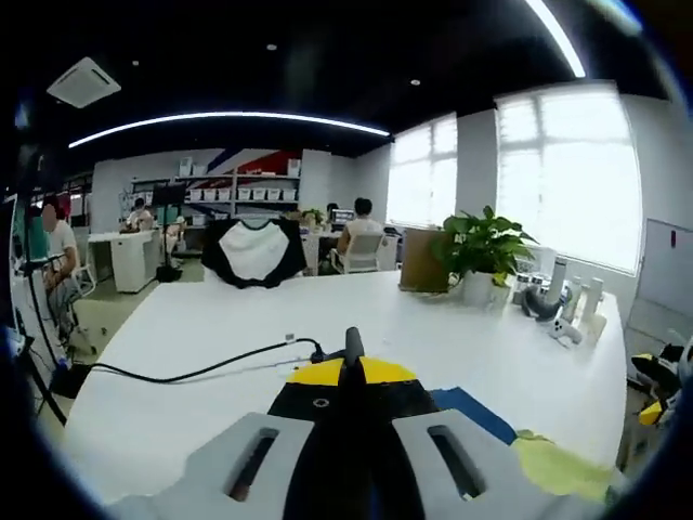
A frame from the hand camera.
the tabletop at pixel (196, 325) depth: 0.473 m
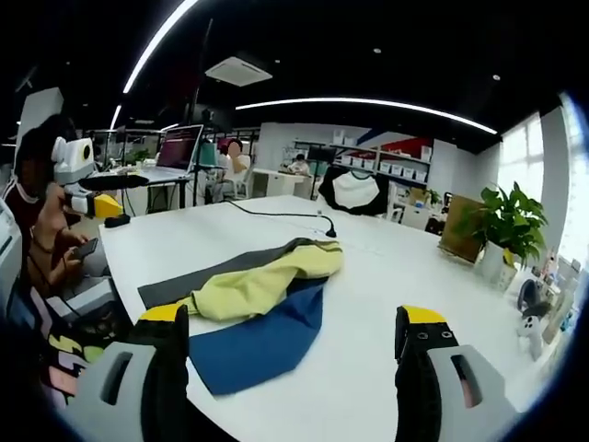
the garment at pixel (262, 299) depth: 0.259 m
